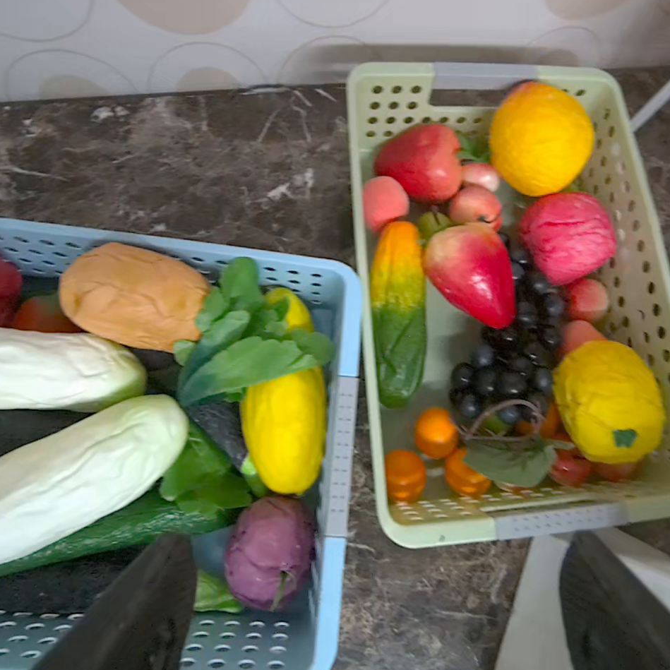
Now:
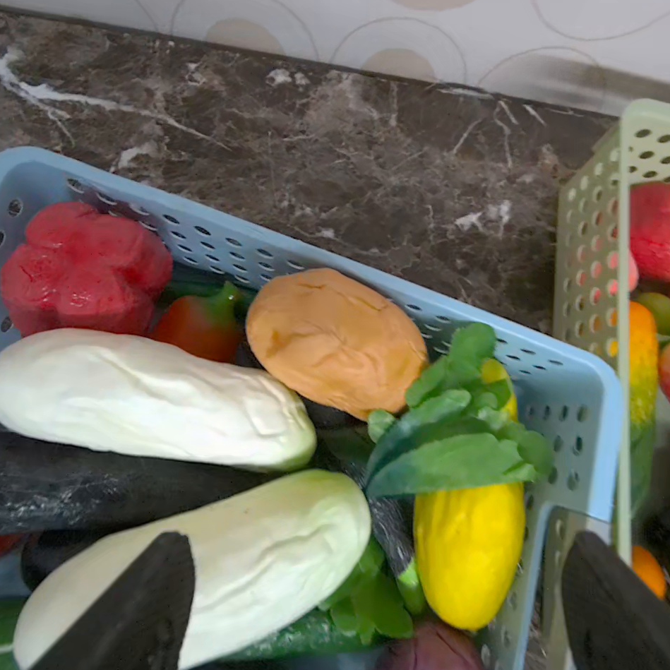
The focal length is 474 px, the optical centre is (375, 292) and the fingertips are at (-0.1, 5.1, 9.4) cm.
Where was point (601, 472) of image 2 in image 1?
[347, 348]
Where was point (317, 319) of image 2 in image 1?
[96, 276]
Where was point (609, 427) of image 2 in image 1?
[350, 312]
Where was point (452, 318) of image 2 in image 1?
[227, 259]
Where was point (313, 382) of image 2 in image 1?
[114, 327]
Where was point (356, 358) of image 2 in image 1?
[134, 299]
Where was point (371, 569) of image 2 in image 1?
[218, 469]
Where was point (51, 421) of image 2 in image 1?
out of view
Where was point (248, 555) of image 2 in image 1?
[72, 454]
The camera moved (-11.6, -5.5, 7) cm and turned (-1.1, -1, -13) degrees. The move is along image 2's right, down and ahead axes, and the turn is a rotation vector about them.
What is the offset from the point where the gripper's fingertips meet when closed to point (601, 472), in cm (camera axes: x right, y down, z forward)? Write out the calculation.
Match in image 1: (347, 348)
Lens distortion: small
With the camera's turn undone = (347, 348) rotated by (1.1, 1, 13) degrees = (344, 332)
Disparity in x = 344 − 601 = -257 px
Pixels from centre = 344 − 375 = -31 px
Depth = (focal length × move right − pixels from centre × move ahead) / disparity = (474 × (-11.6) − (-31) × 7) / (-257) = (-5498.4 − (-217)) / (-257) = -5281.4 / (-257) = 20.6 cm
Right of the camera ≈ 9.8 cm
Down from the camera ≈ 7.3 cm
Offset = (right, down, depth) − fingertips = (9.8, 7.3, 20.6) − (-0.1, 5.1, 9.4) = (9.9, 2.2, 11.2) cm
If I closed now, would that point be between the fingertips? no
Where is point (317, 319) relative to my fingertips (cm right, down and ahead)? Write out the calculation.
Match in image 1: (96, 276)
Lens distortion: small
With the camera's turn undone = (96, 276) rotated by (1.1, 1, 13) degrees = (118, 206)
Disparity in x = 118 − 317 = -199 px
Pixels from centre = 118 − 375 = -257 px
Depth = (focal length × move right − pixels from centre × move ahead) / disparity = (474 × (-11.6) − (-257) × 7) / (-199) = (-5498.4 − (-1799)) / (-199) = -3699.4 / (-199) = 18.6 cm
Right of the camera = (x − centre x) × depth / focal length = (317 − 375) × 18.6 / 474 = -2.3 cm
Down from the camera = (y − centre y) × depth / focal length = (319 − 292) × 18.6 / 474 = 1.1 cm
Offset = (right, down, depth) − fingertips = (-2.3, 1.1, 18.6) − (-0.1, 5.1, 9.4) = (-2.2, -4.0, 9.2) cm
If I closed now, would that point be between the fingertips? no
